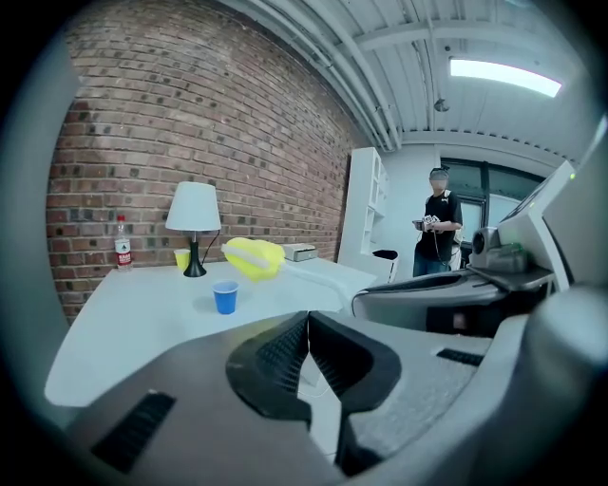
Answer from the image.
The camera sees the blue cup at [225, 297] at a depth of 32.0 cm.
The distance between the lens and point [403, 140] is 194.0 cm.
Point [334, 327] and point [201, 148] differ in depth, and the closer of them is point [334, 327].
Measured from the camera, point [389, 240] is 218.9 cm away.
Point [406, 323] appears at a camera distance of 7.4 cm.
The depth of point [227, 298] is 32.3 cm.
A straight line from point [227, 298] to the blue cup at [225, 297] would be 0.6 cm long.
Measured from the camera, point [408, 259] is 199.9 cm away.
